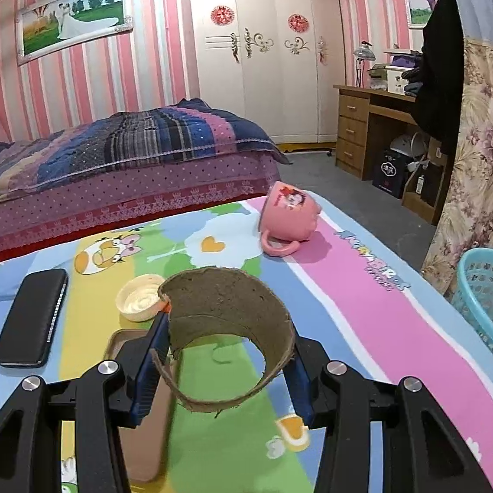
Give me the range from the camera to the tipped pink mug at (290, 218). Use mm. It's 335mm away.
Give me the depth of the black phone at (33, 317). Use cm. Maybe 26.0cm.
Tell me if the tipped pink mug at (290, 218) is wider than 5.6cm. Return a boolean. True
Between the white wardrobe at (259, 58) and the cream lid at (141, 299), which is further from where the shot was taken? The white wardrobe is further away.
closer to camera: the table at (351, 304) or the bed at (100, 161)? The table, it seems.
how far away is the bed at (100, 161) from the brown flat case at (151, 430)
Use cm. Around 100.0cm, point to point.
